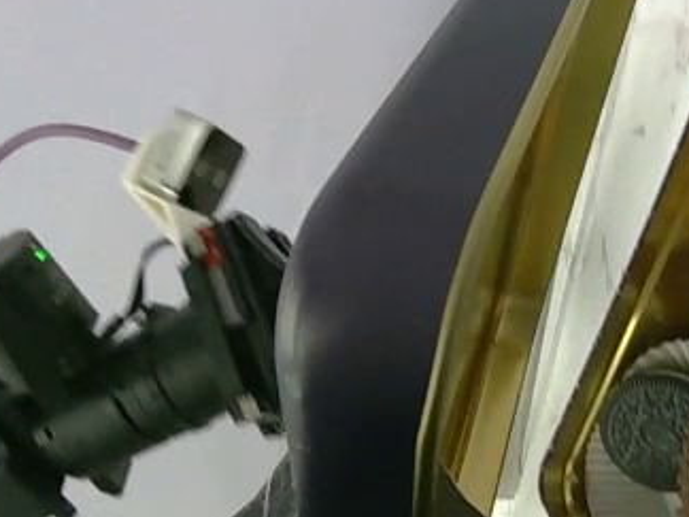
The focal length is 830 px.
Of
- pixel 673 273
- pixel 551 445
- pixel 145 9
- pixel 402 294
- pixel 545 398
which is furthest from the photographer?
pixel 145 9

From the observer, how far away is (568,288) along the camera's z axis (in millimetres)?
446

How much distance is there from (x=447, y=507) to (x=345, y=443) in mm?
29

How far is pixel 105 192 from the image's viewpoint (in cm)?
72.8

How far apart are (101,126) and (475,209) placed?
67.8 cm

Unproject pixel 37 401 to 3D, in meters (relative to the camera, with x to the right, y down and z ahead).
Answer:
(-0.143, 0.067, 0.387)

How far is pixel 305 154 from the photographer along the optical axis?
2.429 feet

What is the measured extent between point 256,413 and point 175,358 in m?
0.050

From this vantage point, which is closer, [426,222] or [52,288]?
[426,222]

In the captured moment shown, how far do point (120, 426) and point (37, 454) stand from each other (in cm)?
4.6

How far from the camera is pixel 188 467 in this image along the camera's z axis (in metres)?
0.830

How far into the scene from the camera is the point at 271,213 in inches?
29.63

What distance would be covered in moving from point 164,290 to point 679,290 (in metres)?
0.505

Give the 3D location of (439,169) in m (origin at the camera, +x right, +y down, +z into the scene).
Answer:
(0.009, -0.008, 0.079)

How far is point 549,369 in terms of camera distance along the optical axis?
451 mm

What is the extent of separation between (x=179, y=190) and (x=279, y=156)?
0.354m

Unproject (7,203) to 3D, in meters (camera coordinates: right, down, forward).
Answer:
(-0.285, -0.046, 0.718)

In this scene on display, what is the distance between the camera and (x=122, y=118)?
712 millimetres

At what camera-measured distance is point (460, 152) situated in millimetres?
80

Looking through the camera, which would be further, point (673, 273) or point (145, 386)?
point (145, 386)

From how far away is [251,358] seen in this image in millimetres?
366

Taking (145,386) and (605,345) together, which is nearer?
(605,345)

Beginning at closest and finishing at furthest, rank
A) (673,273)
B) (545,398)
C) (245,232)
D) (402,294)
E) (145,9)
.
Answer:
(402,294), (673,273), (245,232), (545,398), (145,9)
